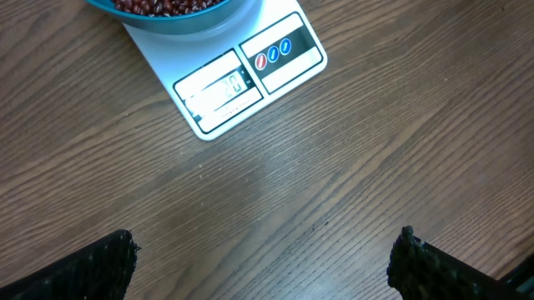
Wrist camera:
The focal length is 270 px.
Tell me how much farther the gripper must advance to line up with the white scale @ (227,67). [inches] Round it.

8 in

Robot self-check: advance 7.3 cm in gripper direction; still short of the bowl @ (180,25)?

Yes

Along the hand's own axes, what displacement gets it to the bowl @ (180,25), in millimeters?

Left by 66 mm, then up by 68 mm, then forward by 155 mm

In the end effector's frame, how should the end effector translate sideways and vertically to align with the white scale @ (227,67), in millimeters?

Left by 38 mm, then up by 30 mm

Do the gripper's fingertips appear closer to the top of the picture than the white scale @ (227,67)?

No

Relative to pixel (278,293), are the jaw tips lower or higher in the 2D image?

Higher

